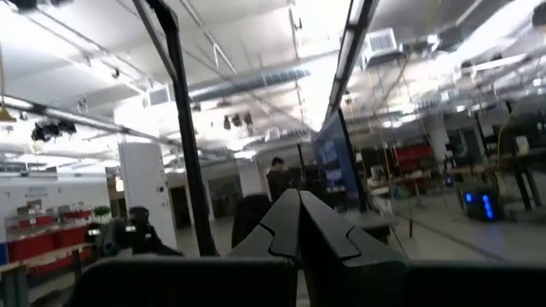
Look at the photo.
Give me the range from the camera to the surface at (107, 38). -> 2.67 meters.
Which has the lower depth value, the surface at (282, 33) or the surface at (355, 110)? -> The surface at (282, 33).
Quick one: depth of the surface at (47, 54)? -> 2.67 meters.
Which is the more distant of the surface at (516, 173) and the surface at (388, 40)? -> The surface at (516, 173).
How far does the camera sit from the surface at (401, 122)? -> 5.46 meters.
